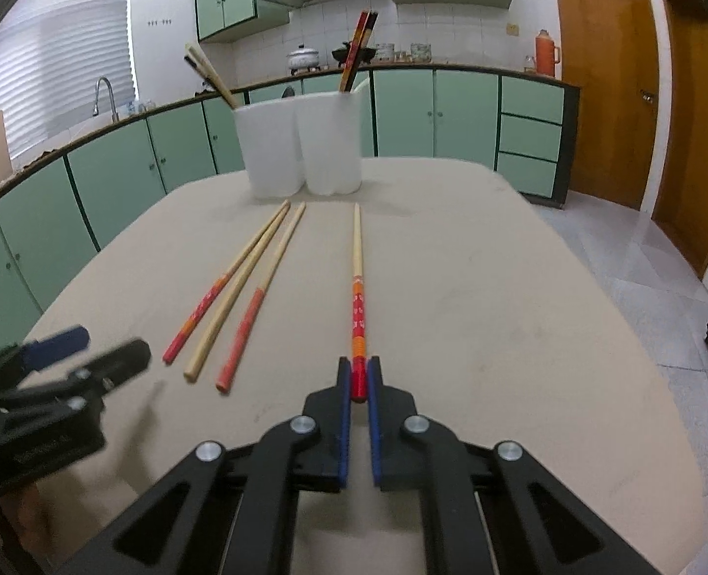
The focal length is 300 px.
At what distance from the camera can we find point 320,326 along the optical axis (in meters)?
0.175

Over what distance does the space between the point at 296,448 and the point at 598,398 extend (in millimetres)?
150

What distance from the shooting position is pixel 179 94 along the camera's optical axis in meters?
1.669

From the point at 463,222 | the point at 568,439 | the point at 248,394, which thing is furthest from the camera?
the point at 463,222

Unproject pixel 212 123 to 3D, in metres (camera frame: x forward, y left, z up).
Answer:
(1.554, 0.901, 1.045)

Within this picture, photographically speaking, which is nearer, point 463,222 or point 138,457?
point 138,457

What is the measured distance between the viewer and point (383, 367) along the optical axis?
0.148 meters

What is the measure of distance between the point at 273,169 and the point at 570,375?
0.356 meters

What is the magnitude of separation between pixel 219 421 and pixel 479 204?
310 mm

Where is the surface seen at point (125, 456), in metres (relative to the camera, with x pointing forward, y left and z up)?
(0.104, 0.120, -0.087)

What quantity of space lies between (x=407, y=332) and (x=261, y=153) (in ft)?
0.923

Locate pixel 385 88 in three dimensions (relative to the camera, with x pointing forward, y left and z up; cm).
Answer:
(145.9, -17.5, 115.0)

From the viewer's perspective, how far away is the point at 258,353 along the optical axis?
16.0 cm

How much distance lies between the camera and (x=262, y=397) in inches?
5.40

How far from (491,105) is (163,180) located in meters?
1.814

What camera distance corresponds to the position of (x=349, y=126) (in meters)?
0.299

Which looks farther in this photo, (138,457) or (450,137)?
(450,137)

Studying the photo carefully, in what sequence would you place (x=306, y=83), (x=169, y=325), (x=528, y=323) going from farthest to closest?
(x=306, y=83) > (x=169, y=325) > (x=528, y=323)

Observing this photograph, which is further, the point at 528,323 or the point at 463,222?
the point at 463,222

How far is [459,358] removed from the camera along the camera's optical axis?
0.147 m

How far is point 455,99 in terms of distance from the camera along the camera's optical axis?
4.452ft

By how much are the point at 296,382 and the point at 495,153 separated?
1756mm

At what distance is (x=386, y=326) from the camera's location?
17.0 cm
